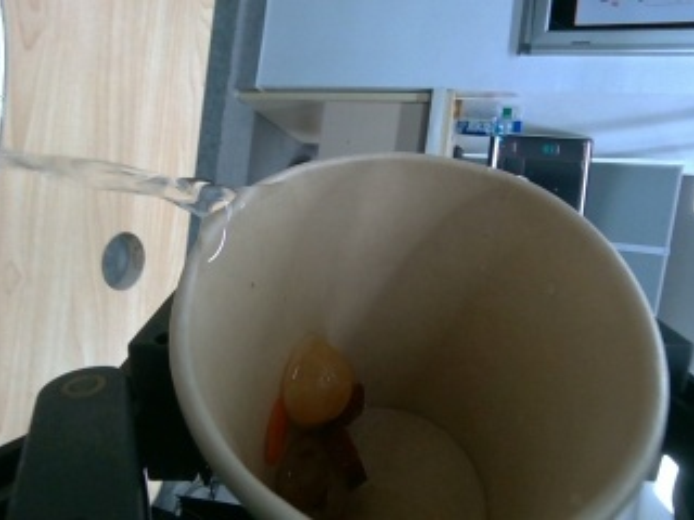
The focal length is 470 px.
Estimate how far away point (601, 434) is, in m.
0.073
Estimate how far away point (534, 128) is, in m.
1.666
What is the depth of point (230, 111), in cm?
160.9
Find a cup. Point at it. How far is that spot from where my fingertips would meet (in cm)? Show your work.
Where the fingertips would meet: pixel (382, 295), depth ≈ 11.2 cm
Cup: pixel (406, 254), depth ≈ 11.4 cm
Forward = object depth − fingertip depth = 11.4 − 11.2 = 0.2 cm
Right of the fingertips ≈ 0.6 cm
Down from the fingertips ≈ -1.0 cm
Straight-line distance = √(forward² + right² + down²) = √(0.2² + 0.6² + (-1.0)²) = 1.2 cm
